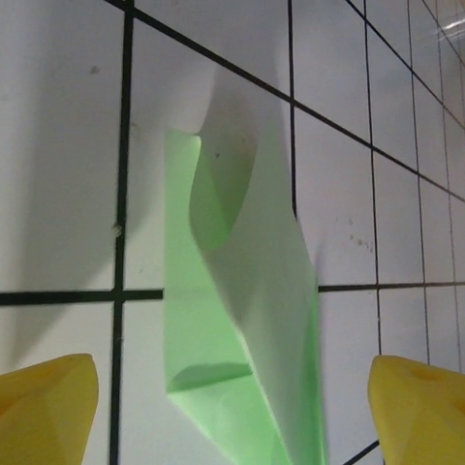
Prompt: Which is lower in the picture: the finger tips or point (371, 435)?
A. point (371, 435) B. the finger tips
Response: A

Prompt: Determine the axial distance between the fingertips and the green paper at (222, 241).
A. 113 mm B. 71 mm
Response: B

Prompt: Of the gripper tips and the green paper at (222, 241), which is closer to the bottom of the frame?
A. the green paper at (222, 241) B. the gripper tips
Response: B

